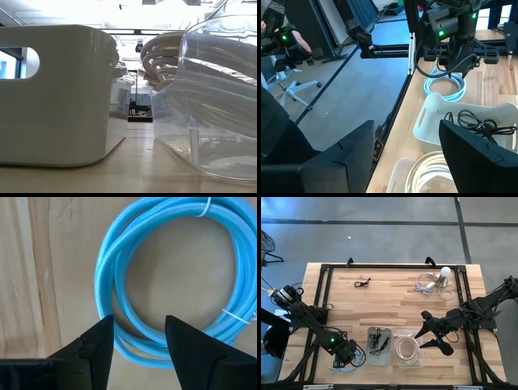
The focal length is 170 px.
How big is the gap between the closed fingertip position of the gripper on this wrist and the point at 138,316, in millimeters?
44

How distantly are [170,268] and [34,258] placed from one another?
4.15 inches

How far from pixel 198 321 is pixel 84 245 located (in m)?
0.123

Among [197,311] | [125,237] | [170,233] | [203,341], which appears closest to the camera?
[203,341]

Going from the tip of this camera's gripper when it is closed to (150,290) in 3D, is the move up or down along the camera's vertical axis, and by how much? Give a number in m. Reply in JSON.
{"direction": "up", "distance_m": 0.023}

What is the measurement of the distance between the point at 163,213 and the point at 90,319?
0.328 feet

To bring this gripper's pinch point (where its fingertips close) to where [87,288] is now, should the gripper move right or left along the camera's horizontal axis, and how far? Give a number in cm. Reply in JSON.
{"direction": "left", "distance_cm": 4.0}

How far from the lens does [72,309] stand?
0.476 feet

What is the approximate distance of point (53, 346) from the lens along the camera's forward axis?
156 millimetres

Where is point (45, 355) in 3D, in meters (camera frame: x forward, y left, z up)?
(0.159, 0.077, -0.058)

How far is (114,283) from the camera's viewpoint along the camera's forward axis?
13.5 cm

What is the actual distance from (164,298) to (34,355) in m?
0.130

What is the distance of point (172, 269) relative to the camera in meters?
0.143

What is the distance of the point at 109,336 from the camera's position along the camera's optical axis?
0.281ft

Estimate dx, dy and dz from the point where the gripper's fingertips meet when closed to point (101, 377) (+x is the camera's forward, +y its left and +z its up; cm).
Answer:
(-3.6, 1.9, -1.6)

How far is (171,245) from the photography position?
13.5 centimetres

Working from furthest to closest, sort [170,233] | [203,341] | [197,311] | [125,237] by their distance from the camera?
[197,311], [170,233], [125,237], [203,341]

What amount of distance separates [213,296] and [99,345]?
0.415 feet

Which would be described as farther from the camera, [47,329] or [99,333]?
[47,329]

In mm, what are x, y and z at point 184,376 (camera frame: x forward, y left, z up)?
(77, -25, -37)

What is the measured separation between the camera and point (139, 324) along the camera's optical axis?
0.472 feet

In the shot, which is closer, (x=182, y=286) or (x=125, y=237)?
(x=125, y=237)

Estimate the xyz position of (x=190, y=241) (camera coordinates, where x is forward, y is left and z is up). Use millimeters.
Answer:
(136, -48, 40)

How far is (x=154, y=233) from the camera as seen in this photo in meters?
0.130

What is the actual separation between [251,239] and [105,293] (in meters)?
0.104

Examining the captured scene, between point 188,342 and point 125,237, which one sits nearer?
point 188,342

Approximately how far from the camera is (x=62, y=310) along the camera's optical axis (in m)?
0.144
